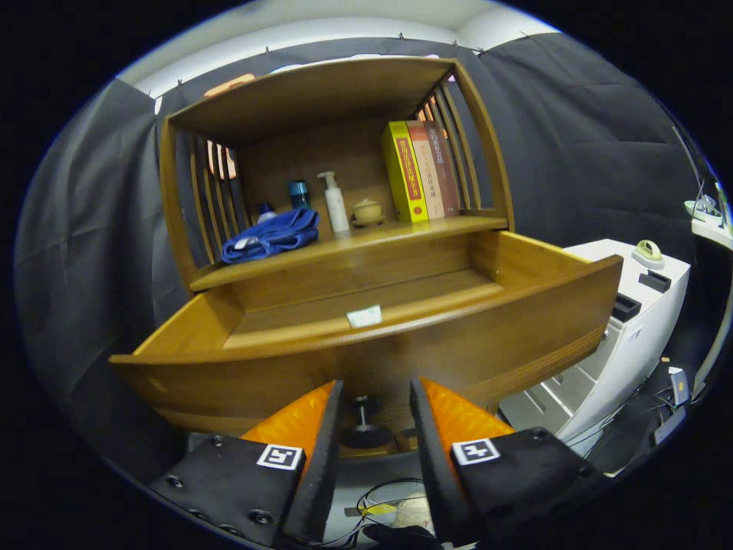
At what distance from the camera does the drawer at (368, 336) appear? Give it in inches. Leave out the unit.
5.3

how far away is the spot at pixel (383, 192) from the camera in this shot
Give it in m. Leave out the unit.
0.709

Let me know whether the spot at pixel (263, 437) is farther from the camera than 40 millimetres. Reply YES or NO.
YES

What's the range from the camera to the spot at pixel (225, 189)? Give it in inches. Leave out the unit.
22.1

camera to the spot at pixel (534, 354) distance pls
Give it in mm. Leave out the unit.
157

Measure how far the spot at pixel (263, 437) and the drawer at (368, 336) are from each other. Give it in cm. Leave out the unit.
8.3

